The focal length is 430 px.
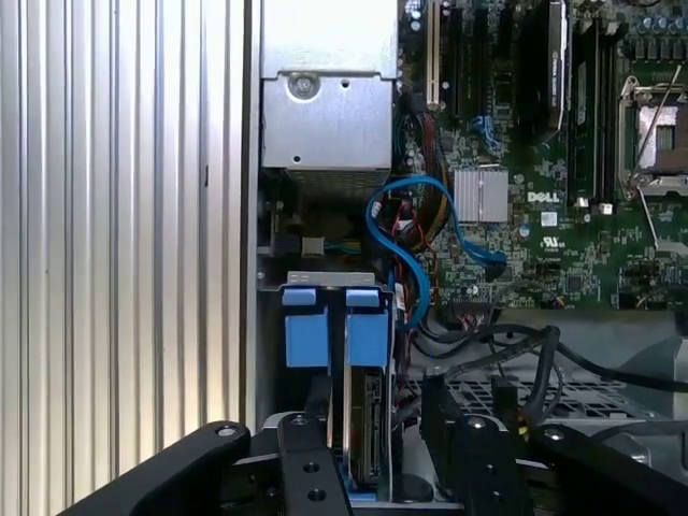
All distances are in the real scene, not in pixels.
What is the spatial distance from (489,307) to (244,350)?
0.716ft

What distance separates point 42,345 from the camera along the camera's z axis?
368 millimetres

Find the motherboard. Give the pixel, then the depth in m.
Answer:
(538, 160), 0.349 m

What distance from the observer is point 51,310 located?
1.206 ft

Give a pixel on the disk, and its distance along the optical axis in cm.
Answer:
[366, 431], 22.0 cm

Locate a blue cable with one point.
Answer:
(385, 239)

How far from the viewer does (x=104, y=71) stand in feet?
1.210

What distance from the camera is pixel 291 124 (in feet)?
0.670

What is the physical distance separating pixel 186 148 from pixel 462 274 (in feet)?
0.853

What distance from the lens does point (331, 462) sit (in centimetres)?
8.4

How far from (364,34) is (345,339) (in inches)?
5.88

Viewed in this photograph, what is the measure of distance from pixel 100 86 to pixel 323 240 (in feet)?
0.862

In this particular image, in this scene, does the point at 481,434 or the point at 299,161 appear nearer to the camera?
the point at 481,434

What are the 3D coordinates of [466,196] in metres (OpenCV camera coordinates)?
(0.099, -0.054, 0.343)

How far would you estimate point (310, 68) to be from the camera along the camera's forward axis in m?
0.202

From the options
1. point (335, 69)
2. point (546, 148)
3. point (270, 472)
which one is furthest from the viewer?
point (546, 148)

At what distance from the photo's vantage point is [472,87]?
346 mm

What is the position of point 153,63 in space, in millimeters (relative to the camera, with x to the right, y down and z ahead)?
(-167, -175, 370)

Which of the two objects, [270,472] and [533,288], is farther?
[533,288]

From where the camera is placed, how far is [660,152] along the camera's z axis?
348 millimetres
